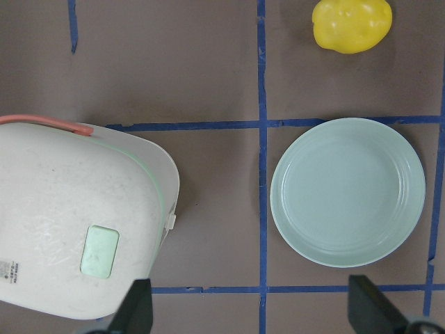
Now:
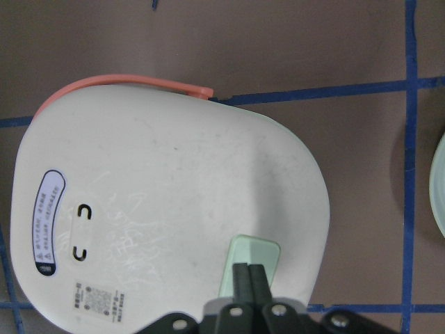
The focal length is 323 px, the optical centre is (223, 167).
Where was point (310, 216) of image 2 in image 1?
[139, 214]
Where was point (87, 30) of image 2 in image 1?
[18, 65]
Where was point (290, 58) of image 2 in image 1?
[177, 98]
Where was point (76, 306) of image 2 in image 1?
out of view
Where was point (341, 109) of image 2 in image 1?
[213, 139]
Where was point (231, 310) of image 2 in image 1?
on the gripper
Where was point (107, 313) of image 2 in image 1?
[6, 277]
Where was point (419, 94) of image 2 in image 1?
[268, 131]
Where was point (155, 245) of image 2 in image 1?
[39, 231]
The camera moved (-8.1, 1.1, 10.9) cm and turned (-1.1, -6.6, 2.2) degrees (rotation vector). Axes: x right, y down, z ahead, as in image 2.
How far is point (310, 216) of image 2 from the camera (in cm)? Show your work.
In image 1: (139, 214)
Lens distortion: small
Without the rotation = (139, 214) rotated by (1.1, 6.6, -2.2) degrees = (180, 209)
Parallax in x = 180 - 310 = -130 px
Pixels from centre = 180 - 223 = -43 px
Depth = (focal length × move right - pixels from centre × move ahead) / parallax = (323 × (-8.1) - (-43) × 10.9) / (-130) = (-2616.3 - (-468.7)) / (-130) = -2147.6 / (-130) = 16.5 cm
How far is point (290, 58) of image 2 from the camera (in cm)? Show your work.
In image 1: (177, 98)
Lens distortion: small
Without the rotation = (177, 98) rotated by (1.1, 6.6, -2.2) degrees = (212, 93)
Parallax in x = 212 - 290 = -78 px
Pixels from centre = 212 - 223 = -11 px
Depth = (focal length × move right - pixels from centre × move ahead) / parallax = (323 × (-8.1) - (-11) × 10.9) / (-78) = (-2616.3 - (-119.9)) / (-78) = -2496.4 / (-78) = 32.0 cm
